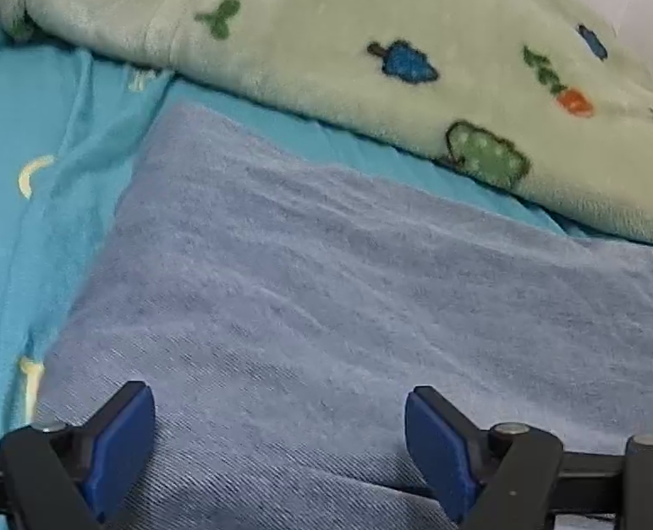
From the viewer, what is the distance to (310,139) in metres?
0.456

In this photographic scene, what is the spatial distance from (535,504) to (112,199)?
30.6cm

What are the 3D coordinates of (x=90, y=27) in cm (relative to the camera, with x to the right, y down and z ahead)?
(-19.3, -19.7, 46.9)

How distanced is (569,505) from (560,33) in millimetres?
569

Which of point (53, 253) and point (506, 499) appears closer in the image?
point (506, 499)

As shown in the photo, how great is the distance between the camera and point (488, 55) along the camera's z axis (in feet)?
1.670

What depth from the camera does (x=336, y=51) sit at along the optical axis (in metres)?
0.480

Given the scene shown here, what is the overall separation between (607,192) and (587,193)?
0.019 metres

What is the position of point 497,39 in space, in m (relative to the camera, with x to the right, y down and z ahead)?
(0.154, -0.198, 0.520)

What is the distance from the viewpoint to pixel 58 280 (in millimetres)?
271

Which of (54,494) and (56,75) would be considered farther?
(56,75)

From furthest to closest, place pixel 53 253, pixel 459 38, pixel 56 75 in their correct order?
pixel 459 38 → pixel 56 75 → pixel 53 253

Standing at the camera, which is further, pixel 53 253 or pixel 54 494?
pixel 53 253

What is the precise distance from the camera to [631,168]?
0.485 m

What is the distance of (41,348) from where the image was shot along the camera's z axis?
238 millimetres

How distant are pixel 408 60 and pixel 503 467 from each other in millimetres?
447

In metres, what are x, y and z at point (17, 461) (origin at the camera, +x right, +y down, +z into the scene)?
(-0.046, 0.030, 0.084)

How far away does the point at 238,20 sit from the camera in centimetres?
47.0

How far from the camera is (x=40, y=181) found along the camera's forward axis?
0.337 metres

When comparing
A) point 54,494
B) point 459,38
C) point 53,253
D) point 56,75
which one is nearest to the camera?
point 54,494

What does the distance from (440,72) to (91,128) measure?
27.5 cm

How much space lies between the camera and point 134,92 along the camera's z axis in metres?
0.456

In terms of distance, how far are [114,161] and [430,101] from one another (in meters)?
0.245
